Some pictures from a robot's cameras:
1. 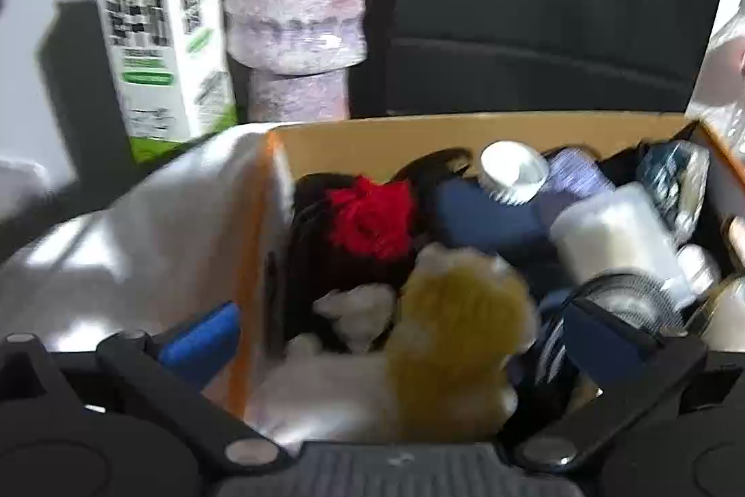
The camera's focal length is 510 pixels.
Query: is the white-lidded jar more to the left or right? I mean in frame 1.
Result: right
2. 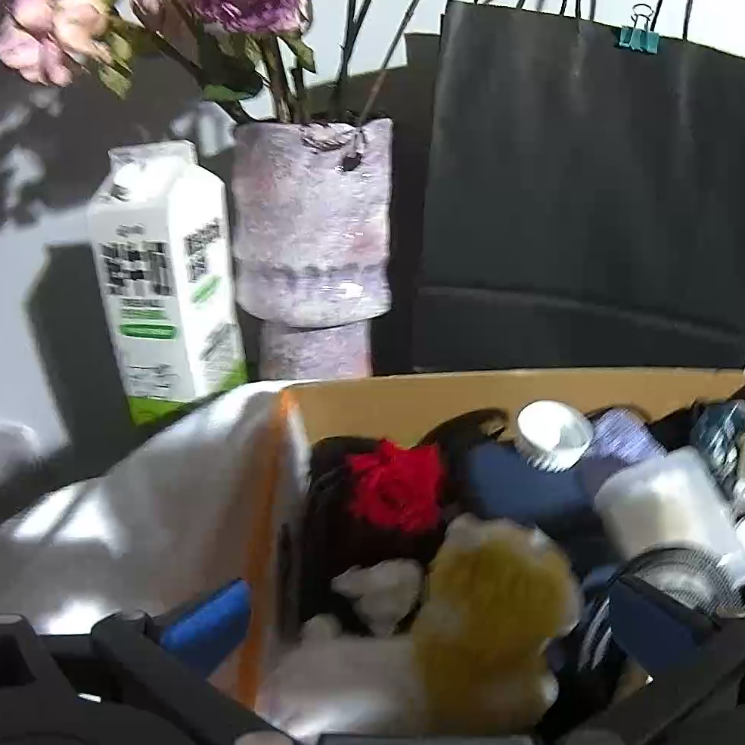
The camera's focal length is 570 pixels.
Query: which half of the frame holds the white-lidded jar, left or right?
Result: right
